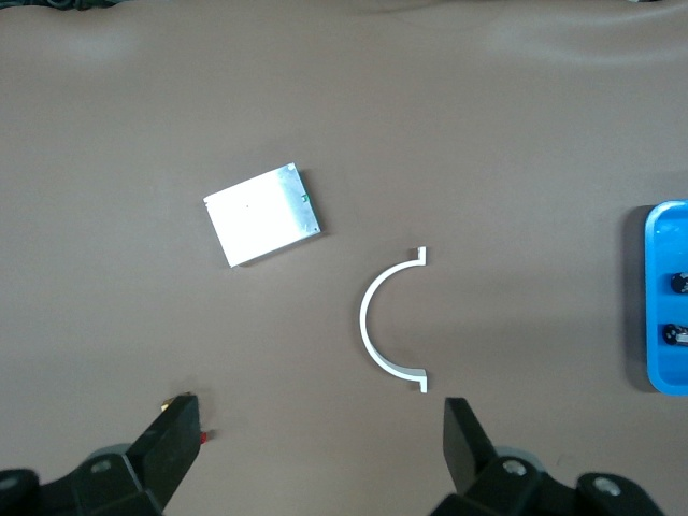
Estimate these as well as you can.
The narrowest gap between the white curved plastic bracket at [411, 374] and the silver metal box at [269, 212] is 0.101 metres.
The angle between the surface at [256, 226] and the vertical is 89 deg.
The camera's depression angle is 89 deg.
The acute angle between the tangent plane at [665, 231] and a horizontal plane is 1 deg.
